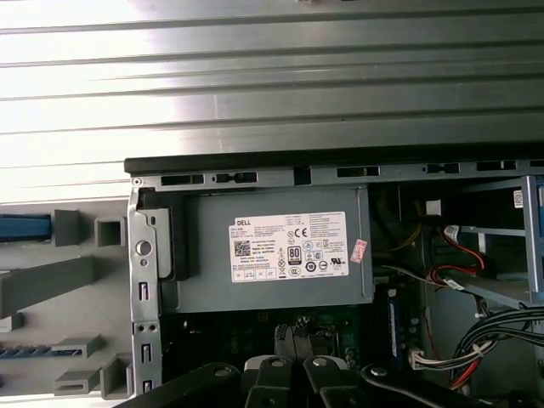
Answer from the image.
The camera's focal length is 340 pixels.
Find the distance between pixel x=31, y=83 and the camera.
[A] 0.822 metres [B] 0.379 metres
[B] 0.379 metres

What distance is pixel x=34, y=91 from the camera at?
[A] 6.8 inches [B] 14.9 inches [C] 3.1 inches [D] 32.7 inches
[B] 14.9 inches

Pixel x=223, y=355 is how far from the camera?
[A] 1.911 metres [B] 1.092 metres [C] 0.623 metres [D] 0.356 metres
[D] 0.356 metres

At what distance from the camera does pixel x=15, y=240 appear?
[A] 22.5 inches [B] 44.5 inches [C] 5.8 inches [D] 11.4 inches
[D] 11.4 inches

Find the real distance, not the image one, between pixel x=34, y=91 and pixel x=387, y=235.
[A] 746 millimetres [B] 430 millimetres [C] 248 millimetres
[B] 430 millimetres

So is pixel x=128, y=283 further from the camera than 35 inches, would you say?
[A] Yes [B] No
[B] No

